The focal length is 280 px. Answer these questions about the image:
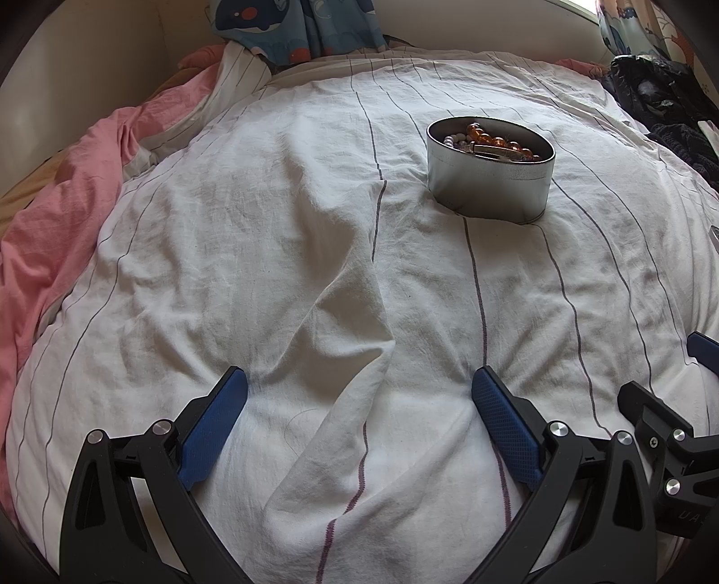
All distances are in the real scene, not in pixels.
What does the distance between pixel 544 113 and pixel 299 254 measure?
1.651 feet

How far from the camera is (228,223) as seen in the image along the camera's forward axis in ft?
0.566

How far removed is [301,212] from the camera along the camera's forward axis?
6.13 inches

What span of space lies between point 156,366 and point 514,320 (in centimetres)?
17.7

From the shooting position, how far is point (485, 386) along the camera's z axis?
0.301ft

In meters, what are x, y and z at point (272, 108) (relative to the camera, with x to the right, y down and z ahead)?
(-0.168, -0.365, 0.443)

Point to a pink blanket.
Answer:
(59, 215)

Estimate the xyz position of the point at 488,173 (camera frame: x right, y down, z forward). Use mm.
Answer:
(78, -71, 141)

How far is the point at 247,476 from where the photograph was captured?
77 millimetres

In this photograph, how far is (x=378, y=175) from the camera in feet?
0.643

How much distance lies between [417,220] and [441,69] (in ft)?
2.159

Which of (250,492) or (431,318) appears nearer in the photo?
(250,492)

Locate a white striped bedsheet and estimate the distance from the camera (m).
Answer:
(314,251), 0.141 m

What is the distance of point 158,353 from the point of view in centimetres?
11.3

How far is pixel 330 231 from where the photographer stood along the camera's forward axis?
0.129 metres

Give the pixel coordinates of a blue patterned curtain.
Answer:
(296, 27)

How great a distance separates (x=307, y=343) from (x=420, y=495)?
2.74 inches

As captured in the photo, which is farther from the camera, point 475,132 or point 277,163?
point 277,163

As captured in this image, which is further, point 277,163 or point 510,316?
point 277,163

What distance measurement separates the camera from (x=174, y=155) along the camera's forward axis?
1.174ft

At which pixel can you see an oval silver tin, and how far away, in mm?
[489, 179], 144 mm
